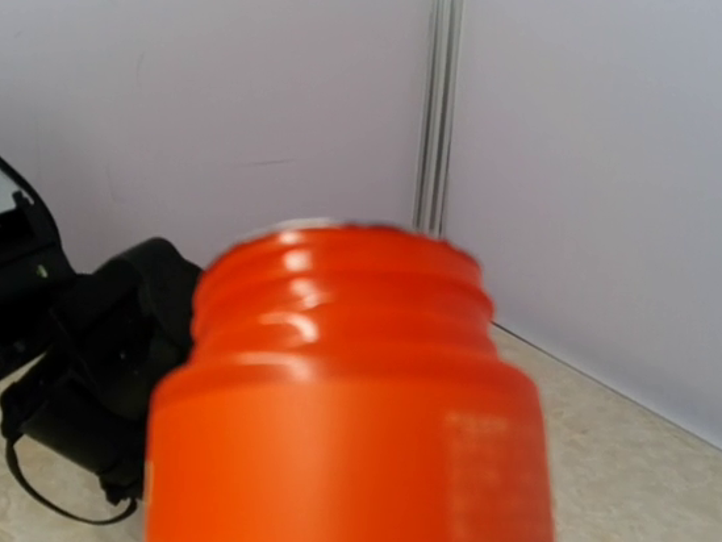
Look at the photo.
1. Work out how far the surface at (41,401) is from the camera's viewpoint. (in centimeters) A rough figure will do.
30
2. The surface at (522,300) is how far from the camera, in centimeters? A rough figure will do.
85
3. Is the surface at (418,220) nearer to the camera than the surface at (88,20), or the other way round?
surface at (88,20)
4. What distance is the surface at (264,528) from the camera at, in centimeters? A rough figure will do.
6
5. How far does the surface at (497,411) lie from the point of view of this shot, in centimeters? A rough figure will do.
7
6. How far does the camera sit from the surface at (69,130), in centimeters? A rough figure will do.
69
